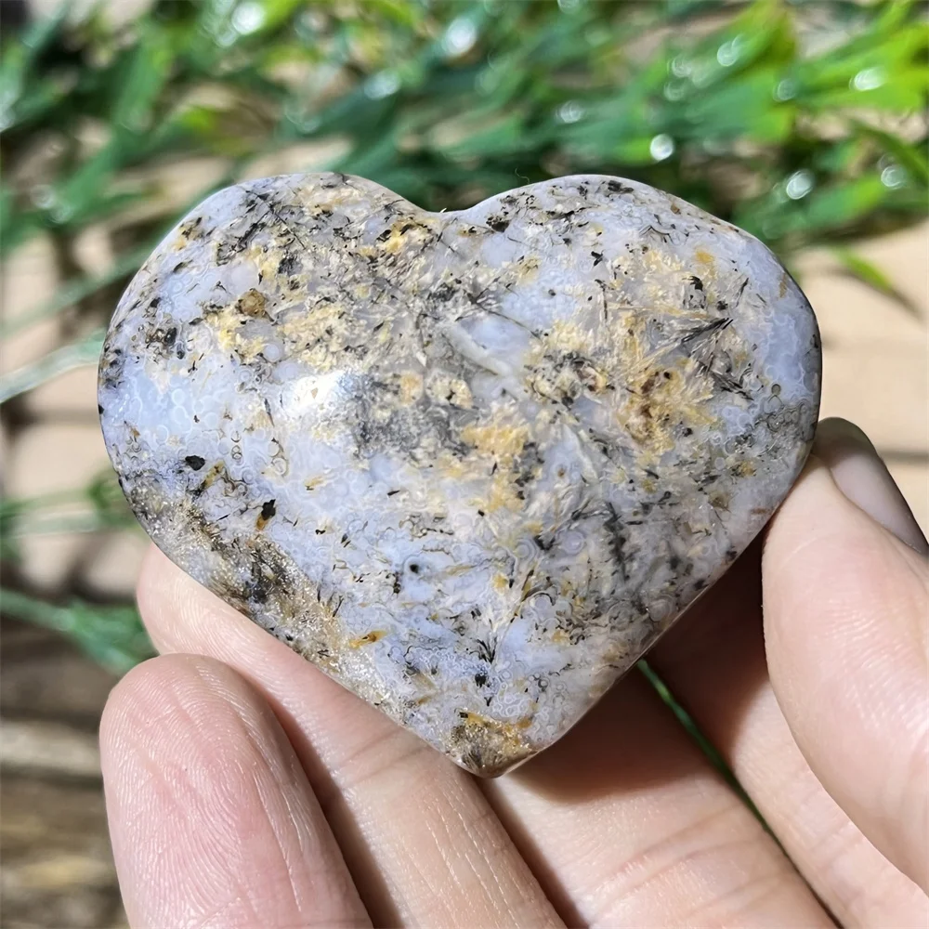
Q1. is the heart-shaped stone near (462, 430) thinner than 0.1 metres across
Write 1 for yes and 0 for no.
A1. 1

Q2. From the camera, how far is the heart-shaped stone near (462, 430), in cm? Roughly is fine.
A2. 11 centimetres.

